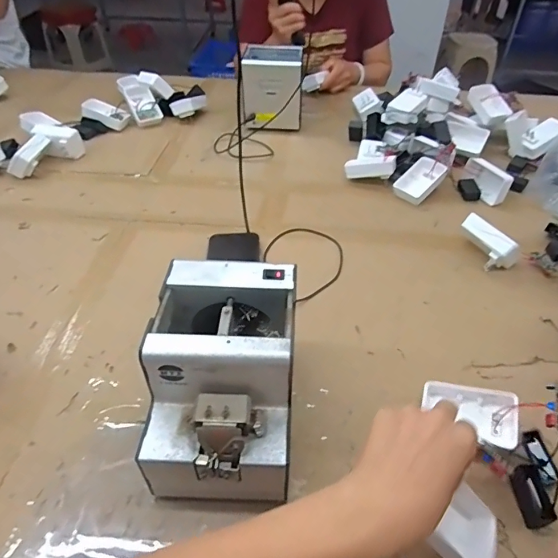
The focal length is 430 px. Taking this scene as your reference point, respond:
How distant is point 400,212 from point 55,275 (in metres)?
0.553

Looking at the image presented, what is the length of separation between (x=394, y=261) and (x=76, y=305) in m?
0.454

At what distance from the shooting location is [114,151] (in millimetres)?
905

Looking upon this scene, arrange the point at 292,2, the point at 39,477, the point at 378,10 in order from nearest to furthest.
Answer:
the point at 39,477, the point at 292,2, the point at 378,10

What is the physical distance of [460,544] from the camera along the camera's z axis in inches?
14.61

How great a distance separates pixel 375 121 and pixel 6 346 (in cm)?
76.0

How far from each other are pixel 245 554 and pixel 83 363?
1.100 ft

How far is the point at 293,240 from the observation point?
686 millimetres

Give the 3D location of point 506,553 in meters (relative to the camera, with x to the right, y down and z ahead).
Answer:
(0.199, 0.240, 0.373)

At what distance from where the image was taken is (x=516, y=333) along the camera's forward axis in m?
0.552

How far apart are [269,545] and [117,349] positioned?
33.7 cm

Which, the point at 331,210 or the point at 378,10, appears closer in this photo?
the point at 331,210

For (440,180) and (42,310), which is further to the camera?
(440,180)

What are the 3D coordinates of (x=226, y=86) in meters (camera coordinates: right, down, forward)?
(-0.151, -0.557, 1.263)

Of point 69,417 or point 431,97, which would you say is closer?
point 69,417

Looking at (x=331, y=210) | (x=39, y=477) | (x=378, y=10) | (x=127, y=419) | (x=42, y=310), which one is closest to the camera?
(x=39, y=477)

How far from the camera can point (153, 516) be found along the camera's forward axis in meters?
0.398

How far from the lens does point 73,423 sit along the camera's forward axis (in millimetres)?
466

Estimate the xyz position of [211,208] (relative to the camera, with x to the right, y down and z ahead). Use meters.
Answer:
(-0.117, -0.123, 0.759)

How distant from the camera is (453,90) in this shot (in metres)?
0.914

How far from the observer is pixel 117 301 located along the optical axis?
1.947ft

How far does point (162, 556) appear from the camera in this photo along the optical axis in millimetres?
281

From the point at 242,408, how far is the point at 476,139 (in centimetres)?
74.7
